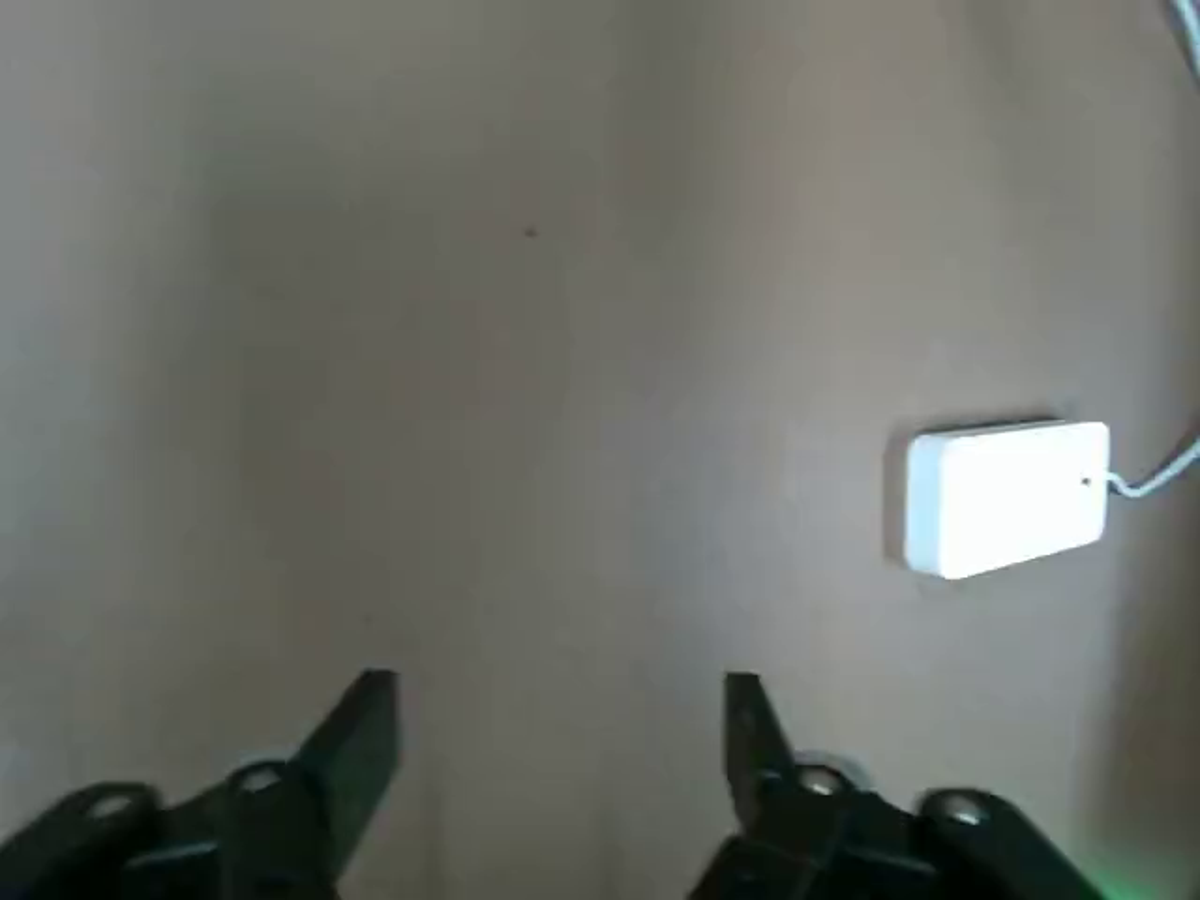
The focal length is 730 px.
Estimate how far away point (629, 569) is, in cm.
34.7
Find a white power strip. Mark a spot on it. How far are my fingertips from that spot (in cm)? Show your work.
Where the fingertips would meet: pixel (564, 696), depth ≈ 15.6 cm
White power strip: pixel (1002, 495), depth ≈ 45.6 cm
Forward = object depth - fingertip depth = 45.6 - 15.6 = 30.0 cm
Right of the fingertips ≈ 26.0 cm
Down from the fingertips ≈ -2.8 cm
Distance = √(forward² + right² + down²) = √(30.0² + 26.0² + (-2.8)²) = 39.8 cm
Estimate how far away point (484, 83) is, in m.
0.291
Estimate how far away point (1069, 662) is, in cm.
57.2
